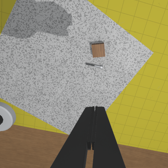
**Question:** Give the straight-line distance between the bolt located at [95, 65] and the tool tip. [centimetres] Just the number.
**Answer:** 27.5

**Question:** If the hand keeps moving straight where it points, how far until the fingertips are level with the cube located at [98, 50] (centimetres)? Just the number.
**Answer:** 25.1

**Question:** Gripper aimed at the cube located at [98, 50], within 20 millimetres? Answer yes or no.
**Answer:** Yes.

